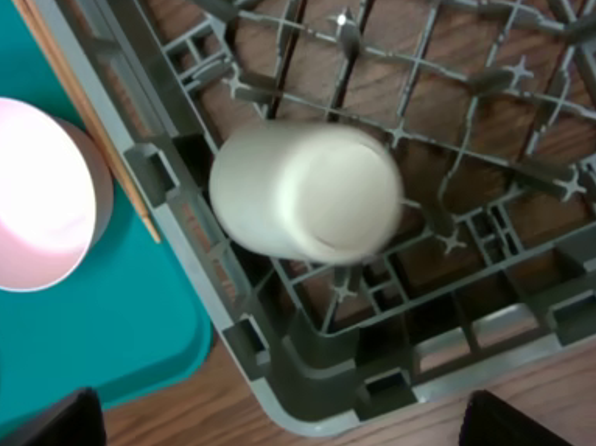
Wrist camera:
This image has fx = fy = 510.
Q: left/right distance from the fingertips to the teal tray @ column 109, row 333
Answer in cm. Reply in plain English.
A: Relative to the jaws, the side-to-side position of the teal tray @ column 109, row 333 is 12.7 centimeters left.
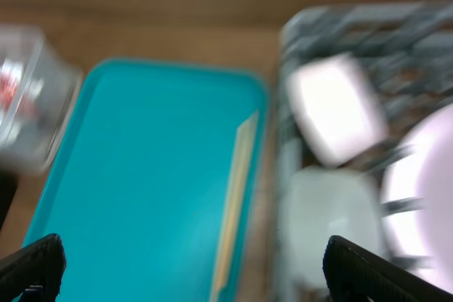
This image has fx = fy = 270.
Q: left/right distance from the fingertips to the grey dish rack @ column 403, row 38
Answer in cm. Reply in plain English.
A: Relative to the jaws, the side-to-side position of the grey dish rack @ column 403, row 38 is 25.6 centimeters right.
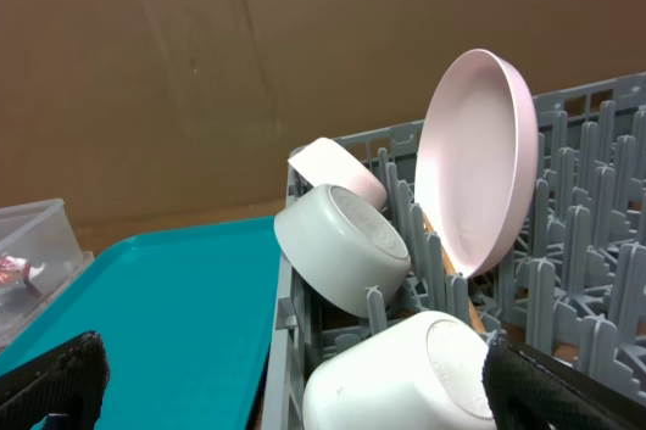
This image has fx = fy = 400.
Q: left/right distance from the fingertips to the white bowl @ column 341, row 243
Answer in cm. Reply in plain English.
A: Relative to the jaws, the side-to-side position of the white bowl @ column 341, row 243 is 3.2 centimeters right.
